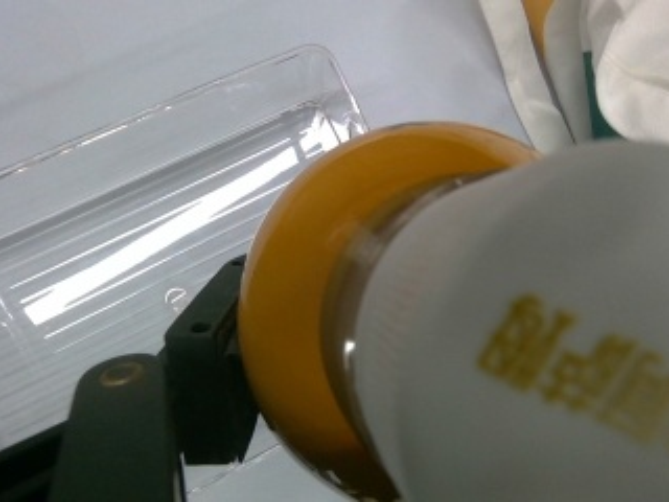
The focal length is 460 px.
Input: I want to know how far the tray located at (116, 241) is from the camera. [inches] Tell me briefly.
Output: The tray located at (116, 241) sits about 10.8 inches away.
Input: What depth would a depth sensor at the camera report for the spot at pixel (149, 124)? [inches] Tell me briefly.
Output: The spot at pixel (149, 124) sits about 10.7 inches away.
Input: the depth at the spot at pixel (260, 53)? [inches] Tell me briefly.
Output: About 10.9 inches from the camera.
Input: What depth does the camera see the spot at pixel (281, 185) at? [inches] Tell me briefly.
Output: I'd estimate 11.0 inches.
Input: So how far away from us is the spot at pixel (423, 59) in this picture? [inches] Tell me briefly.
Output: Around 11.1 inches.
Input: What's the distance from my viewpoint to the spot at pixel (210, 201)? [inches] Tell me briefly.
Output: It's 10.9 inches away.
